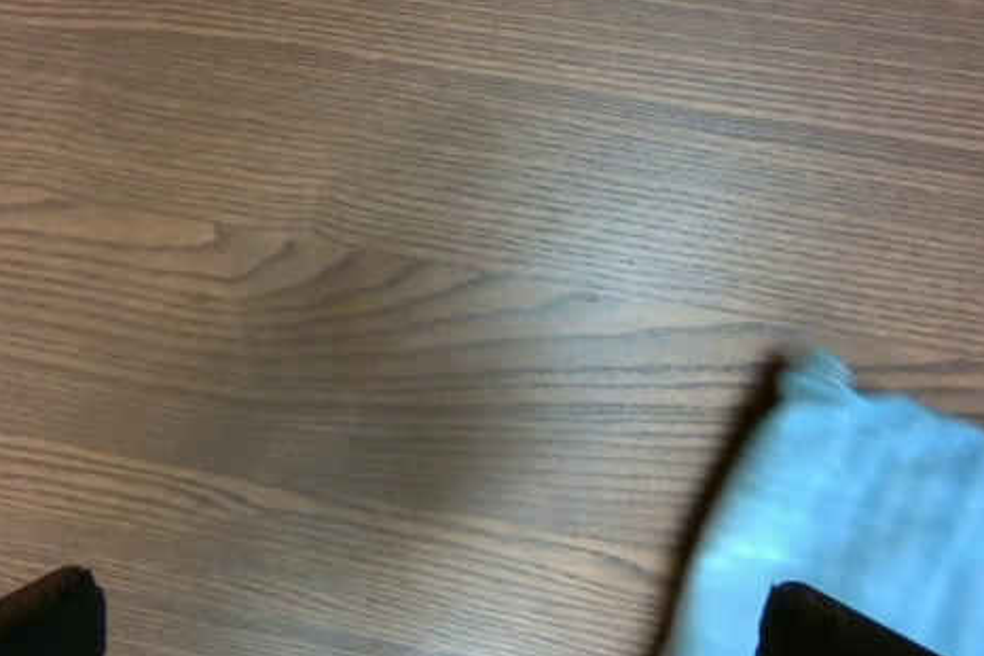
> how far sideways is the faded light-blue denim jeans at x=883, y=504 from the tool tip
(Unit: centimetres)
21.3 cm to the right
> If the gripper moves 30 cm in the direction it points, is it still short of the faded light-blue denim jeans, or not?
No
